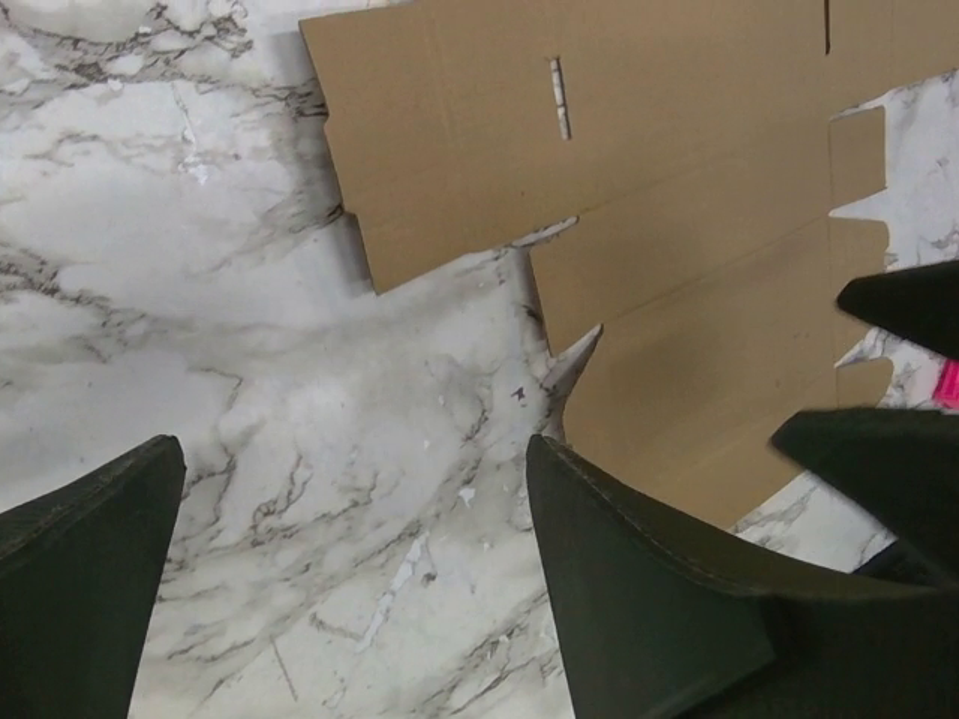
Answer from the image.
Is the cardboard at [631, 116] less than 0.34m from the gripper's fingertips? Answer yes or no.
Yes.
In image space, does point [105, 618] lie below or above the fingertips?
Below.
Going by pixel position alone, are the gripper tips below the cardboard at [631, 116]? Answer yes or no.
Yes.
